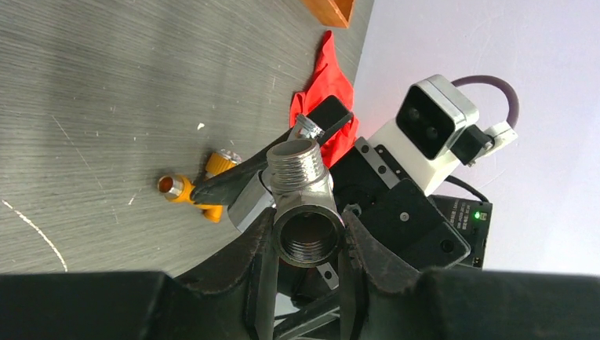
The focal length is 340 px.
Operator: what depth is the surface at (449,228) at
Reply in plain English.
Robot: The surface at (449,228) has a depth from the camera of 0.194 meters.
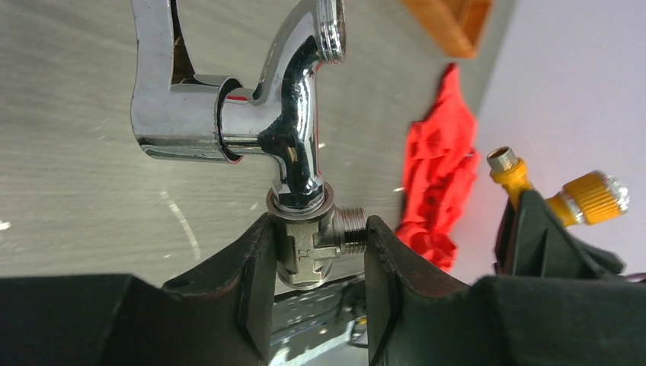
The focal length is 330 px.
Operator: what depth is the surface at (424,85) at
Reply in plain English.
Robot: The surface at (424,85) has a depth from the camera of 0.524 meters.
